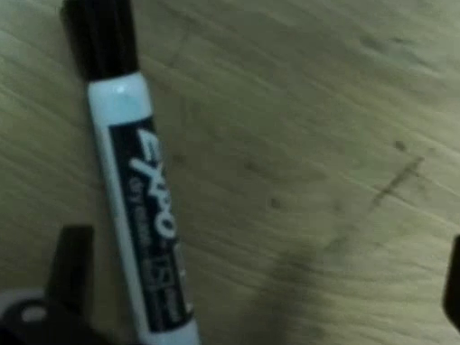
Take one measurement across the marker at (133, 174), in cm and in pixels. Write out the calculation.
Actual size ≈ 1.8 cm
Edge pixels: (104, 180), (163, 168)
Apparent size = √((163 − 104)² + (180 − 168)²) = 60 px
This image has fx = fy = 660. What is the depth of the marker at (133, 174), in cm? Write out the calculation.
Distance from the camera = focal length × actual size / apparent size = 660 × 1.8 / 60 = 19.8 cm
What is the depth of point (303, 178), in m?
0.222
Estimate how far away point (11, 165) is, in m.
0.204
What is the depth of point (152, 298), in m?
0.210
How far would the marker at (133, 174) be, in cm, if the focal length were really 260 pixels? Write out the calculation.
Distance from the camera = focal length × actual size / apparent size = 260 × 1.8 / 60 = 7.8 cm
